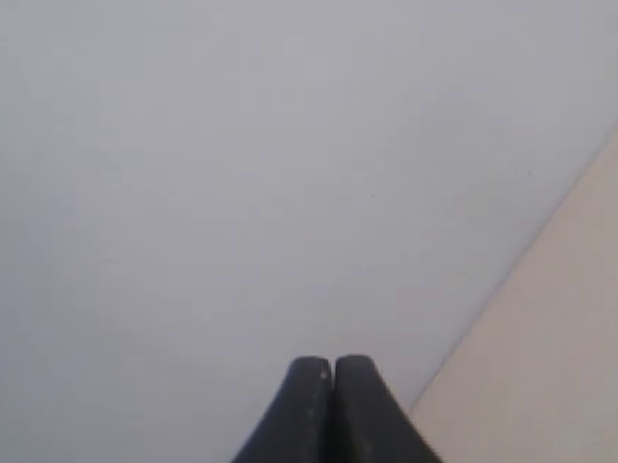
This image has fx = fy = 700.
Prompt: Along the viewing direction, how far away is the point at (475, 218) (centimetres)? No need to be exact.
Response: ~71 cm

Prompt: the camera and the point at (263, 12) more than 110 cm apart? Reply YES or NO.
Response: NO

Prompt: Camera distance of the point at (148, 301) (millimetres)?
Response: ~750 mm

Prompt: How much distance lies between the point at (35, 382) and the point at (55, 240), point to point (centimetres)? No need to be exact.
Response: ~19 cm

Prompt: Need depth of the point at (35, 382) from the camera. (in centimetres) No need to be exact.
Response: ~80 cm

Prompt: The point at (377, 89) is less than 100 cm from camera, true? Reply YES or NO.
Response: YES

